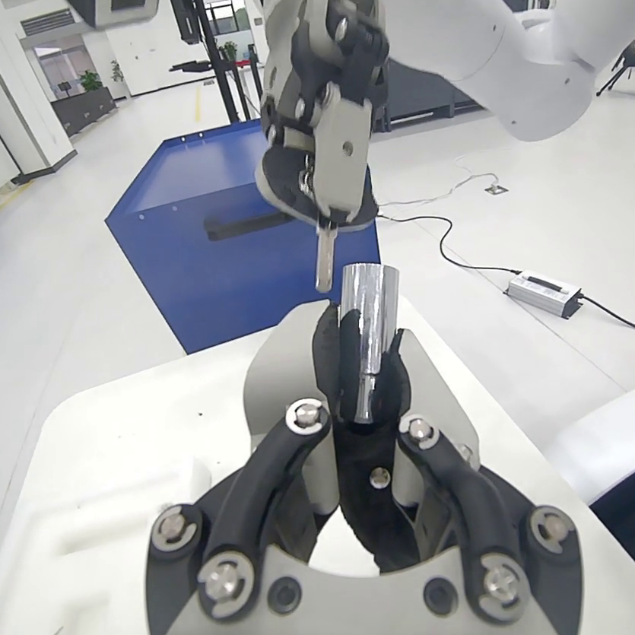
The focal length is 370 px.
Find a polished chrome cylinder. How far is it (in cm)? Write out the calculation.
Location: (370, 287)
Endpoints: (361, 423), (371, 263)
Size in the image = sqrt((371 - 361)^2 + (423 - 263)^2) = 160 px
Physical size ≈ 4.9 cm
Depth = focal length * physical size / size in the image = 370 * 4.9 / 160 = 11.3 cm
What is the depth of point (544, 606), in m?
0.060
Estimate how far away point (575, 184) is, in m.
2.349
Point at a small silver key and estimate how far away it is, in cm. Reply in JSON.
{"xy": [326, 231], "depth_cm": 16.4}
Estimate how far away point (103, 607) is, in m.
0.298
